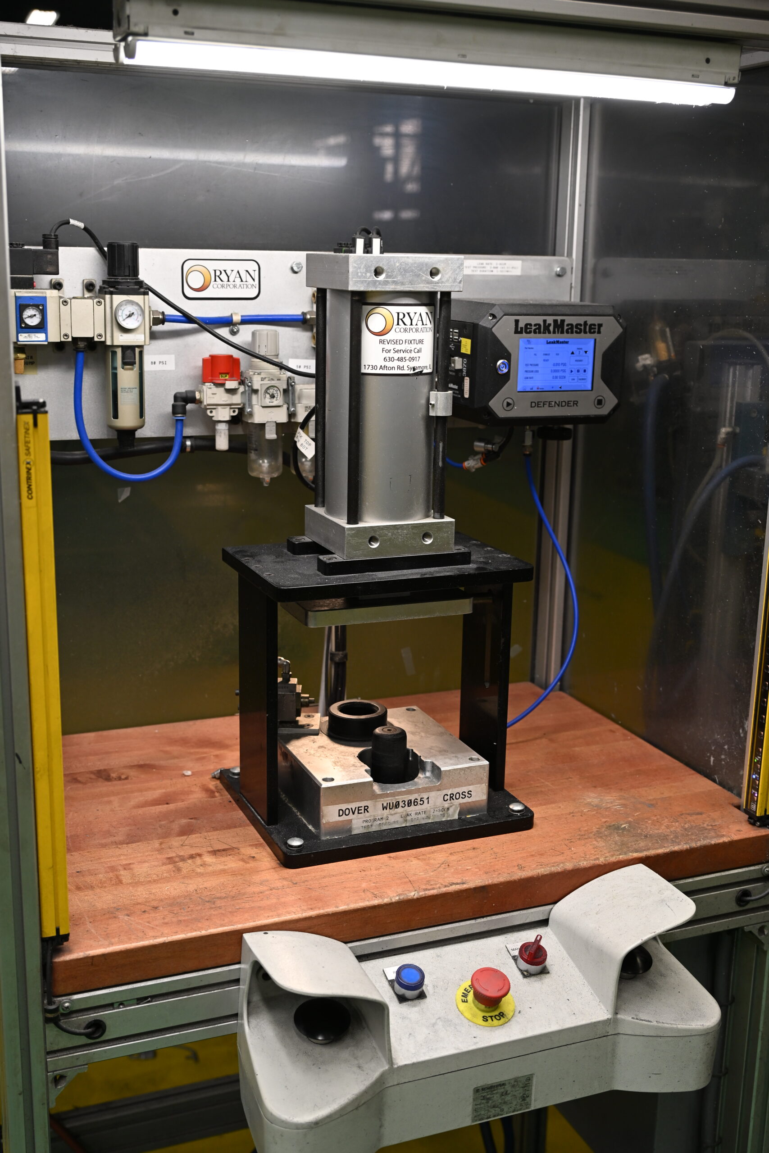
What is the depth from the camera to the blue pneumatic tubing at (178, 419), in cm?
165.5
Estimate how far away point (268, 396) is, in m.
1.684
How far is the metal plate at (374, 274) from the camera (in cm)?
142.8
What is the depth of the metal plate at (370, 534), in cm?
149.3
